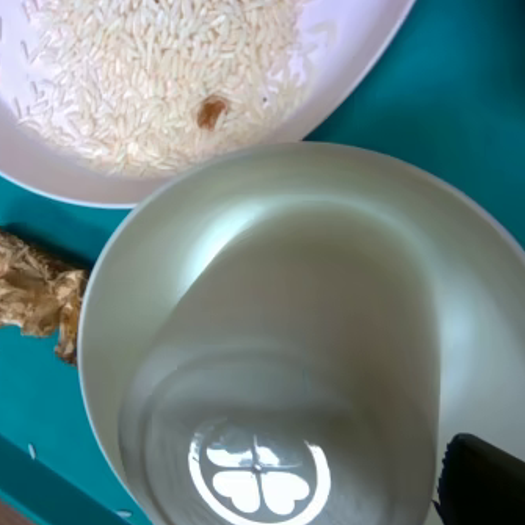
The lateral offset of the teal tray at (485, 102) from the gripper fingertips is 80 mm right.
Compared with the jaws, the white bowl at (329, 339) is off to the right.
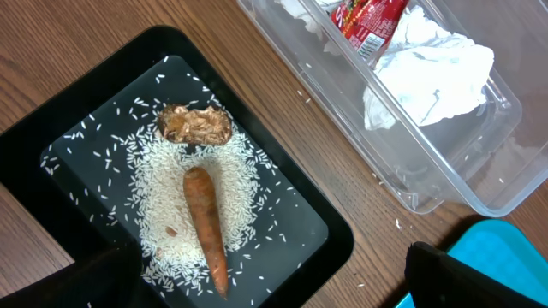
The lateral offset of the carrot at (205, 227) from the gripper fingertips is 61 mm left.
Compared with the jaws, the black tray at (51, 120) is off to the left.
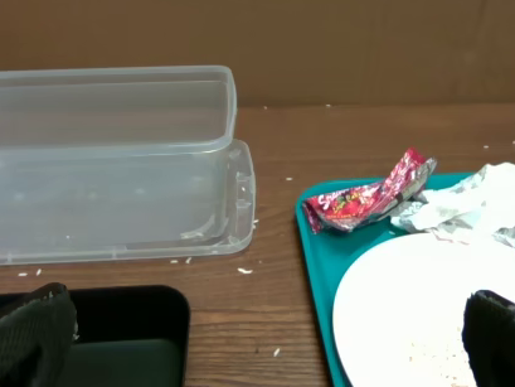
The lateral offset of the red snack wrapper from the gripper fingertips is 90 mm right.
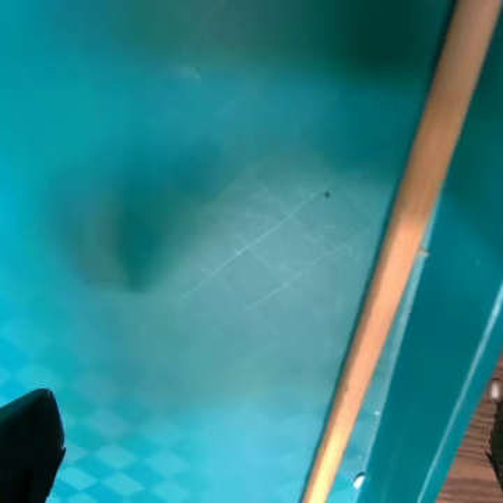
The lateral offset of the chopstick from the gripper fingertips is 28 mm right.
